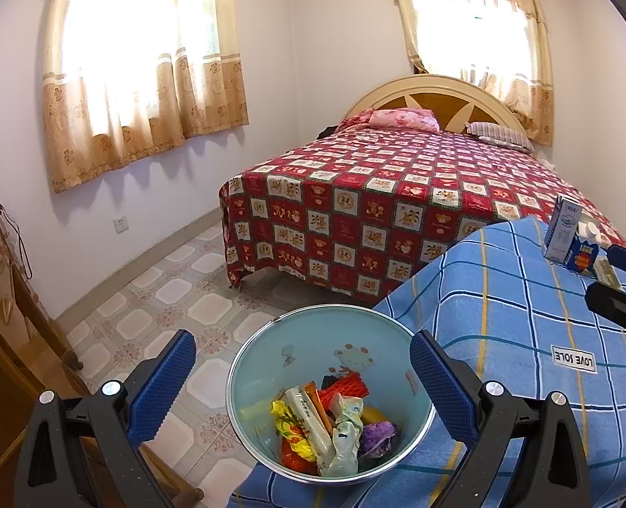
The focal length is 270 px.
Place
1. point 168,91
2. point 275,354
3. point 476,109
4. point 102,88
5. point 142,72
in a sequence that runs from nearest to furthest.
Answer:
point 275,354 → point 102,88 → point 142,72 → point 168,91 → point 476,109

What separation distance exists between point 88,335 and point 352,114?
2824mm

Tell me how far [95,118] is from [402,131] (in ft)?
6.823

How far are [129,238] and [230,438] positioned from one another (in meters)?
1.277

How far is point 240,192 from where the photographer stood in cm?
99.7

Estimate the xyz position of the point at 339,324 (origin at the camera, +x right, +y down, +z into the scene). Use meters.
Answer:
(0.036, 0.094, 0.350)

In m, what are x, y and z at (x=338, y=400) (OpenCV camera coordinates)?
(0.033, 0.185, 0.302)

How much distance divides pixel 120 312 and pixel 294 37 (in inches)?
119.01

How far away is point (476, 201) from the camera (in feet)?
2.100

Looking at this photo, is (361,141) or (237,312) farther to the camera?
(361,141)

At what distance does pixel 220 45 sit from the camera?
1457mm

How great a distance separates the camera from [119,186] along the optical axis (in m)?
1.203

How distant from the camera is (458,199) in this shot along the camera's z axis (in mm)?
659

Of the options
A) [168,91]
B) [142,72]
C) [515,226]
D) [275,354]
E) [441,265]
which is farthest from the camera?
[168,91]

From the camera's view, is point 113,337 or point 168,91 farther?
point 168,91

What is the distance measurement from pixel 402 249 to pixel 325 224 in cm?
26.7

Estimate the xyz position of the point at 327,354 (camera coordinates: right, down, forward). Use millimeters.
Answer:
(23, 148, 378)

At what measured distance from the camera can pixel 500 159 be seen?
117.8cm

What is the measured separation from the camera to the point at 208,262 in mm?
1527

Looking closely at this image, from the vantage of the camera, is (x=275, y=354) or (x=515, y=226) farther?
(x=515, y=226)

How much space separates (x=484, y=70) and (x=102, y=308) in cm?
349.1

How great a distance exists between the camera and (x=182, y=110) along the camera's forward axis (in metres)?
1.361

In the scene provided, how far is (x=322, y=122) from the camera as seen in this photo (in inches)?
104.52
